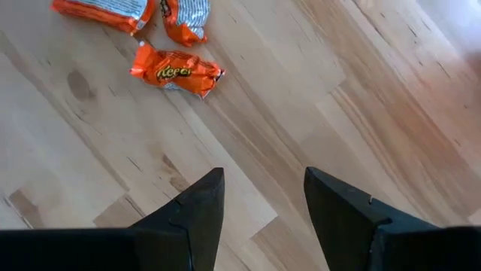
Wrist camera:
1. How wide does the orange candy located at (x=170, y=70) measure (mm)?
31
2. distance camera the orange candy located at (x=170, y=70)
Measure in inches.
7.9
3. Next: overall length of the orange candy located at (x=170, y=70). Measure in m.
0.071
